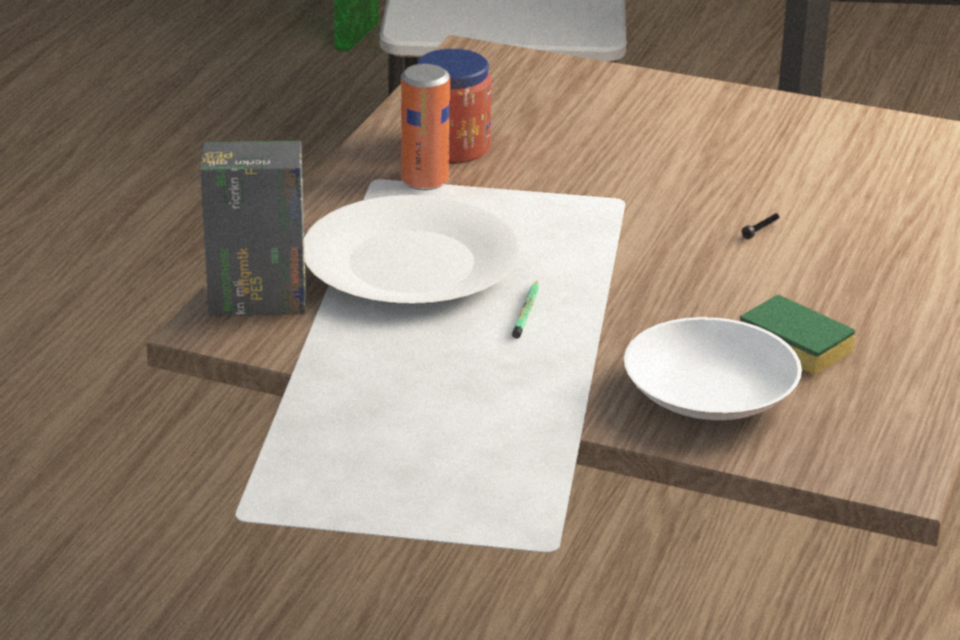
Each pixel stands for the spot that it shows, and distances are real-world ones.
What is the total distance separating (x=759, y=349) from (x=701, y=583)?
4.019 feet

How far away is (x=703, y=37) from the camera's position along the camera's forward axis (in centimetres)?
503.3

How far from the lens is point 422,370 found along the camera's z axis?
213.1cm

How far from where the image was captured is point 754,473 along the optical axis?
1993 mm

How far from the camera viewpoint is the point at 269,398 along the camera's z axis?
3.720 metres

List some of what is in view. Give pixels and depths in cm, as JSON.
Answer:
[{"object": "bolt", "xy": [751, 230], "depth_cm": 235.8}, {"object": "bowl", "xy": [712, 367], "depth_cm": 213.8}]

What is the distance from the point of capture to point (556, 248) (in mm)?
2342

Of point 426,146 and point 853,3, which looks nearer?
point 426,146

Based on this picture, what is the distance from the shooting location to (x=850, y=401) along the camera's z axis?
209.8cm

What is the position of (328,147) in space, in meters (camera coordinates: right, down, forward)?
(-0.314, -0.357, 4.528)

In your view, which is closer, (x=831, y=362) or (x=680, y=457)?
(x=680, y=457)

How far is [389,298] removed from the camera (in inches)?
87.09

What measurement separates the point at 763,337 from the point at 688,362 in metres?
0.077

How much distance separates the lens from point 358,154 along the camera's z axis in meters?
2.526

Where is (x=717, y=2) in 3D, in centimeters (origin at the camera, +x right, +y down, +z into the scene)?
(56.6, -75.6, 520.8)

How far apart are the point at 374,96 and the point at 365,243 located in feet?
7.999

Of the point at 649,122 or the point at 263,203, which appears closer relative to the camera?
the point at 263,203

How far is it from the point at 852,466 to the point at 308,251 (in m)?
0.627
